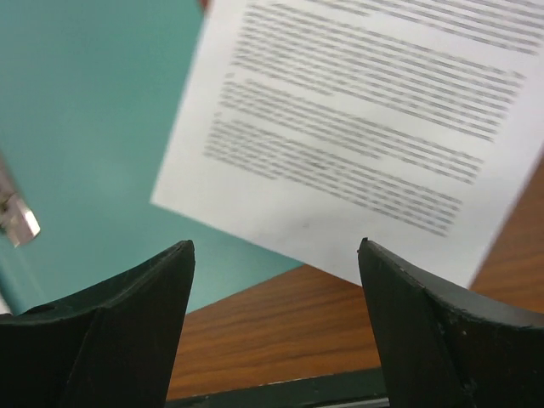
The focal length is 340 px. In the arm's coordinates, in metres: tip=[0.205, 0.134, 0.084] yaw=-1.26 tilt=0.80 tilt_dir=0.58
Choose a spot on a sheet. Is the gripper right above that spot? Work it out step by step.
Sheet: at (338, 122)
Spot straight below the gripper: (306, 224)
Error right in the image ~ 0.020 m
Error up in the image ~ 0.064 m
Image right, in the arm's axes = (cos(yaw), sin(yaw)) = (cos(-1.26), sin(-1.26)) = (0.306, -0.952)
Image up, in the arm's axes = (-sin(yaw), cos(yaw)) = (0.952, 0.306)
Move = error right * image right + error up * image up = 0.020 * (0.306, -0.952) + 0.064 * (0.952, 0.306) = (0.067, 0.001) m
Goal = tip + move = (0.205, 0.134) + (0.067, 0.001) = (0.272, 0.135) m
Distance to move = sqrt(0.067**2 + 0.001**2) = 0.067 m
Lined up (within 0.02 m)? 0.067 >= 0.02, so no
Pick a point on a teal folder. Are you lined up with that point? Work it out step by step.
Teal folder: at (93, 71)
Spot straight below the gripper: (306, 224)
Error right in the image ~ -0.152 m
Error up in the image ~ 0.106 m
Image right, in the arm's axes = (cos(yaw), sin(yaw)) = (cos(-1.26), sin(-1.26)) = (0.306, -0.952)
Image up, in the arm's axes = (-sin(yaw), cos(yaw)) = (0.952, 0.306)
Move = error right * image right + error up * image up = -0.152 * (0.306, -0.952) + 0.106 * (0.952, 0.306) = (0.054, 0.177) m
Goal = tip + move = (0.205, 0.134) + (0.054, 0.177) = (0.259, 0.311) m
Distance to move = sqrt(0.054**2 + 0.177**2) = 0.185 m
Lined up (within 0.02 m)? 0.185 >= 0.02, so no
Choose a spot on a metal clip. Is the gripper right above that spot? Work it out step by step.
Metal clip: at (19, 224)
Spot straight below the gripper: (306, 224)
Error right in the image ~ -0.239 m
Error up in the image ~ -0.008 m
Image right, in the arm's axes = (cos(yaw), sin(yaw)) = (cos(-1.26), sin(-1.26)) = (0.306, -0.952)
Image up, in the arm's axes = (-sin(yaw), cos(yaw)) = (0.952, 0.306)
Move = error right * image right + error up * image up = -0.239 * (0.306, -0.952) + (-0.008) * (0.952, 0.306) = (-0.081, 0.225) m
Goal = tip + move = (0.205, 0.134) + (-0.081, 0.225) = (0.124, 0.359) m
Distance to move = sqrt((-0.081)**2 + 0.225**2) = 0.239 m
Lined up (within 0.02 m)? 0.239 >= 0.02, so no
